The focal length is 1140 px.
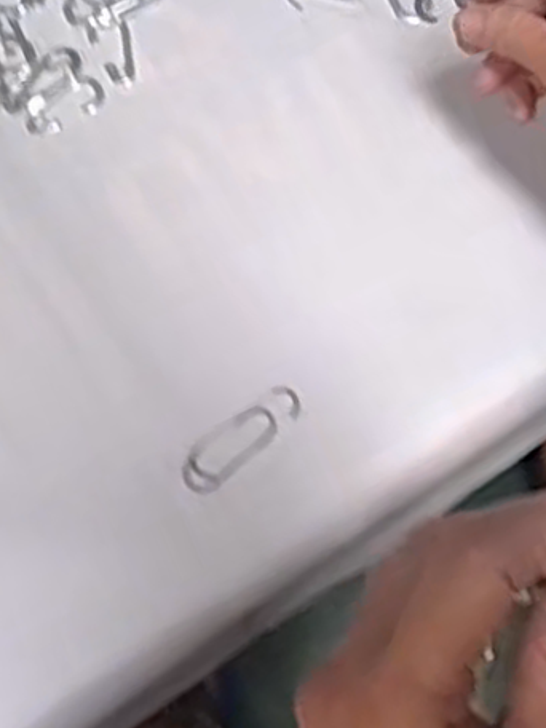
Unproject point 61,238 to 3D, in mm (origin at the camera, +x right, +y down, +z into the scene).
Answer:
(-90, -54, 495)

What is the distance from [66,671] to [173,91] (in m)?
0.24

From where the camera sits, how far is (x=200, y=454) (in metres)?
0.46

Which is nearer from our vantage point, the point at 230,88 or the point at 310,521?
the point at 310,521

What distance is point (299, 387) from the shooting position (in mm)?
467

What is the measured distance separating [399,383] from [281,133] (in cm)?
12.6

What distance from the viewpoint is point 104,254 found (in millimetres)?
491

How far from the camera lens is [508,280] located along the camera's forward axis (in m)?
0.47

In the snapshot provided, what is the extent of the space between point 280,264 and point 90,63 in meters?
0.13

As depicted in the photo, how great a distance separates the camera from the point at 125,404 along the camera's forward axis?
47.1cm

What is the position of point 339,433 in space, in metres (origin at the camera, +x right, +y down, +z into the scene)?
(0.027, 0.027, 0.461)

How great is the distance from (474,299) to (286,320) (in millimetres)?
79

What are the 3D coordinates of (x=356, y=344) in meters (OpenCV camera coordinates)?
(0.035, -0.009, 0.470)

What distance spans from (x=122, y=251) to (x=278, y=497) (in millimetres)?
124

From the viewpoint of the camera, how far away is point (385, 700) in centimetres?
24.8

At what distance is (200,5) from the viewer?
20.39 inches

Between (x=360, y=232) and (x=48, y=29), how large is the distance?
0.569 ft

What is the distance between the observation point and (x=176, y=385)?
1.544ft

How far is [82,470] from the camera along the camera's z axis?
466mm
